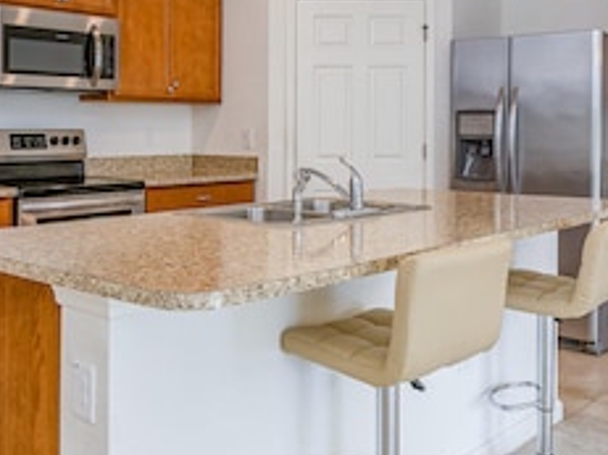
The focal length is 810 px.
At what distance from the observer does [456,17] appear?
4993 millimetres

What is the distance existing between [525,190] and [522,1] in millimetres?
1561

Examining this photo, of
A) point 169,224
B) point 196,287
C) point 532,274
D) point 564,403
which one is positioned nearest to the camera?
point 196,287

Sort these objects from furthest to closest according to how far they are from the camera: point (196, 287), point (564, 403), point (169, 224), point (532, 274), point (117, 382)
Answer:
point (564, 403) → point (532, 274) → point (169, 224) → point (117, 382) → point (196, 287)

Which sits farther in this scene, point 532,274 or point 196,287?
point 532,274

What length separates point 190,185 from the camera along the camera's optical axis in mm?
4899

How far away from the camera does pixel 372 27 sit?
5.01m

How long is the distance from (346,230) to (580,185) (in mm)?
2524

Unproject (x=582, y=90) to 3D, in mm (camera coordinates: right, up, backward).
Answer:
(1485, 743, -4345)

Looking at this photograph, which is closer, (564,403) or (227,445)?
(227,445)

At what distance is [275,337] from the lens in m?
2.13

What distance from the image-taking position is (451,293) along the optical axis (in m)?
1.88

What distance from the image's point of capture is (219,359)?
1.96 metres

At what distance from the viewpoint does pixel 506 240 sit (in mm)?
2091

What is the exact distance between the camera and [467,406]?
294 cm

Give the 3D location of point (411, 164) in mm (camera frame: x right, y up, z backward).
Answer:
(667, 408, -5083)

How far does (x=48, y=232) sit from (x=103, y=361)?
23.0 inches

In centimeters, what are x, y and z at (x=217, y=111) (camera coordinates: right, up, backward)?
(-59, 79, -541)

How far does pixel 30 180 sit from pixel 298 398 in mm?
2778

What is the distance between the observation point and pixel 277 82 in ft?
16.5

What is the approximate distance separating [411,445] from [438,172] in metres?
2.69

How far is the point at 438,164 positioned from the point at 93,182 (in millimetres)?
2103
